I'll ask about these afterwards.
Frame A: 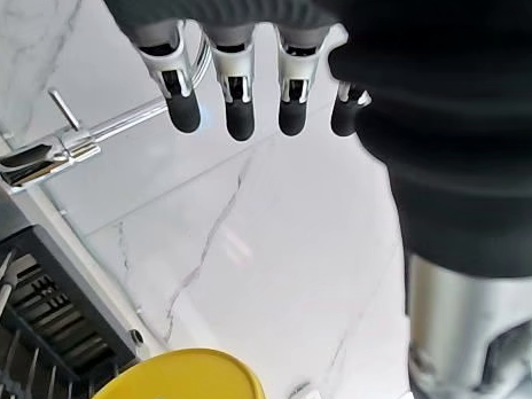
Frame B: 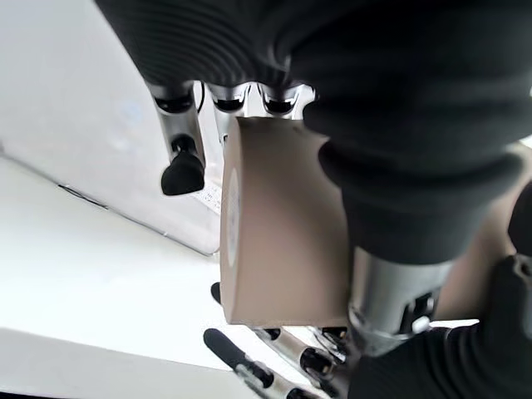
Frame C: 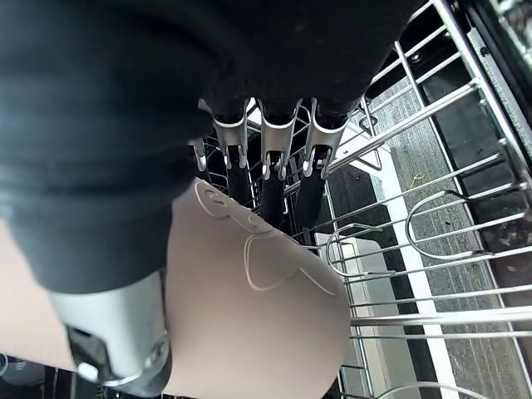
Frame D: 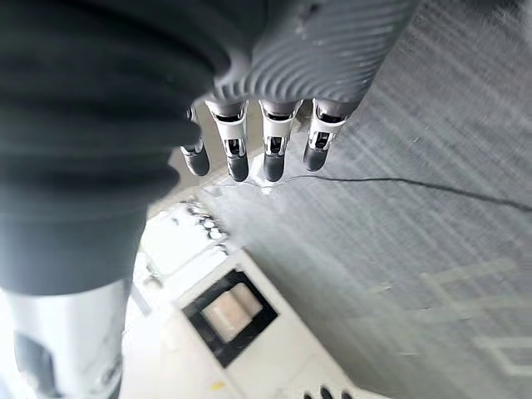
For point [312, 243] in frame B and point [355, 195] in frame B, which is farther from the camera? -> It would be point [312, 243] in frame B.
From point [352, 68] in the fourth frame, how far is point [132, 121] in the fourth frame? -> About 7.5 cm apart.
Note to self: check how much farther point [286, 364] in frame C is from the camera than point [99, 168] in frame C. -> About 5.9 cm.
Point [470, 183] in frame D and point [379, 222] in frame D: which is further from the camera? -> Point [379, 222] in frame D is the farther one.
